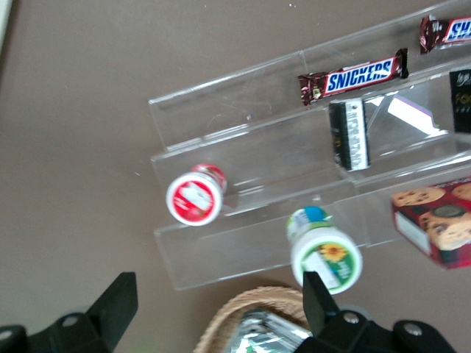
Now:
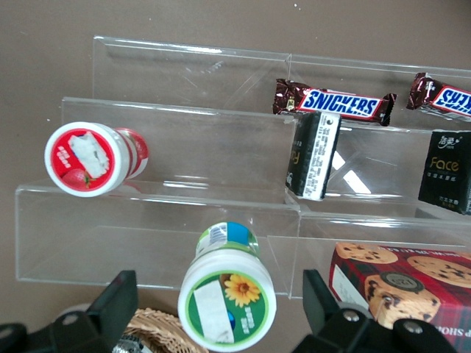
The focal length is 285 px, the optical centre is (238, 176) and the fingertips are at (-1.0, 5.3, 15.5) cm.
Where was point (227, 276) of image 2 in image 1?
[320, 247]
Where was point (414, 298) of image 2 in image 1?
[458, 222]
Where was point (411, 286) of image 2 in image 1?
[455, 213]
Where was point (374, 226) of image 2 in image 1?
[420, 171]
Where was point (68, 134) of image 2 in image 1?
[178, 188]
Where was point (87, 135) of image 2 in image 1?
[190, 184]
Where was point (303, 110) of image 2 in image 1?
[329, 94]
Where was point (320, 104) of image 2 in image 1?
[341, 83]
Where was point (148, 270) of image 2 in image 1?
[258, 258]
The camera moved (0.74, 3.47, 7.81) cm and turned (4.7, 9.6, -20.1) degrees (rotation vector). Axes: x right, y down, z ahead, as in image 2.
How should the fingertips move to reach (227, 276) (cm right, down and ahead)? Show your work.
Same point in image 1: (320, 247)
Lens distortion: small
Without the rotation = (320, 247) rotated by (-4.7, -9.6, 20.1) degrees = (240, 286)
Parallax in x = 240 − 227 = 13 px
Pixels from centre = 240 − 238 = 2 px
Depth = (focal length × move right − pixels from centre × move ahead) / parallax = (285 × 0.74 − 2 × 7.81) / 13 = (210.9 − 15.62) / 13 = 195.28 / 13 = 15.0 cm
Right of the camera = (x − centre x) × depth / focal length = (227 − 238) × 15.0 / 285 = -0.6 cm
Down from the camera = (y − centre y) × depth / focal length = (276 − 176) × 15.0 / 285 = 5.3 cm
Offset = (right, down, depth) − fingertips = (-0.6, 5.3, 15.0) − (-1.0, 5.3, 15.5) = (0.4, 0.0, -0.5) cm
Between the fingers? yes
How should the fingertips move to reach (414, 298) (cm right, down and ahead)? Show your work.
Same point in image 1: (458, 222)
Lens distortion: small
Without the rotation = (458, 222) rotated by (-4.7, -9.6, 20.1) degrees = (365, 300)
Parallax in x = 365 − 414 = -49 px
Pixels from centre = 365 − 238 = 127 px
Depth = (focal length × move right − pixels from centre × move ahead) / parallax = (285 × 0.74 − 127 × 7.81) / (-49) = (210.9 − 991.87) / (-49) = -780.97 / (-49) = 15.9 cm
Right of the camera ≈ 10.0 cm
Down from the camera ≈ 6.9 cm
Offset = (right, down, depth) − fingertips = (10.0, 6.9, 15.9) − (-1.0, 5.3, 15.5) = (11.0, 1.6, 0.4) cm
Between the fingers? no
